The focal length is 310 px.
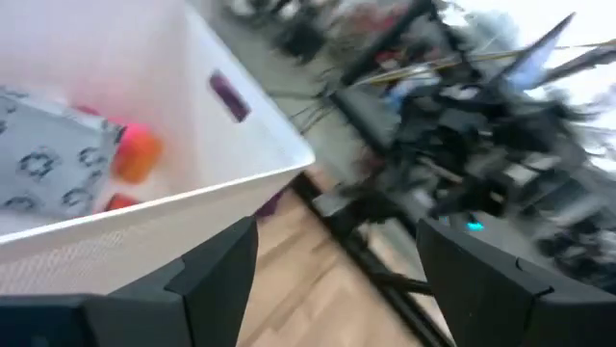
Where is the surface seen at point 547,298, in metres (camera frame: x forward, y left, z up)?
(0.056, -0.043, -0.022)

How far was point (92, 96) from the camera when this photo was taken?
424 mm

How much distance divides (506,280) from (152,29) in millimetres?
476

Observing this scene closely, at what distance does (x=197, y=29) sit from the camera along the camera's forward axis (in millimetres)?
387

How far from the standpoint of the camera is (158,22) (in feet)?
1.328

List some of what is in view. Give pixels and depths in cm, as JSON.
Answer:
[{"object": "pouch", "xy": [39, 170], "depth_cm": 31.7}]

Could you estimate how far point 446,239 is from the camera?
8.7cm

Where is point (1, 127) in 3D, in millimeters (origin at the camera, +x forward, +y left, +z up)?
(289, 289, 46)

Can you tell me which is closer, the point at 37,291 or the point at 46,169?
the point at 37,291

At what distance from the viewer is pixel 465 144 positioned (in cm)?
44.0

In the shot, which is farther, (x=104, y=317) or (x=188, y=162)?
(x=188, y=162)

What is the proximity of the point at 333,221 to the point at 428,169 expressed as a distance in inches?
13.76

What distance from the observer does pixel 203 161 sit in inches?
16.40

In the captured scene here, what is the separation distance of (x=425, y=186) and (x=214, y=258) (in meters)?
0.442

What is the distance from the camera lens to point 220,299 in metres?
0.074

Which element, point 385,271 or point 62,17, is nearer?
point 62,17

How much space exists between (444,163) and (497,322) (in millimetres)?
413

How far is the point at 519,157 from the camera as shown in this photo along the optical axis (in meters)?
0.413
